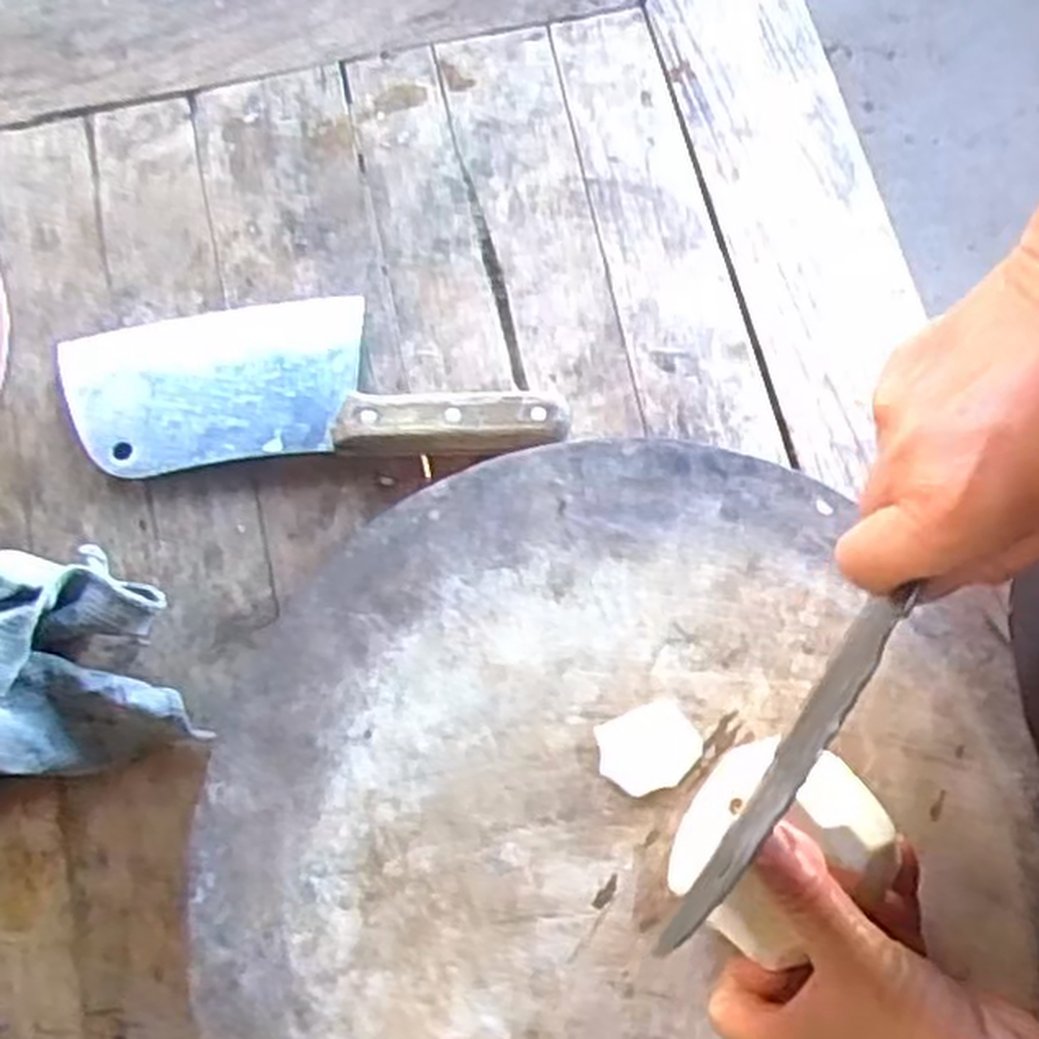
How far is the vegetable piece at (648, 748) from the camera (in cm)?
40.4
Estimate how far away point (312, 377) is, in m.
0.457
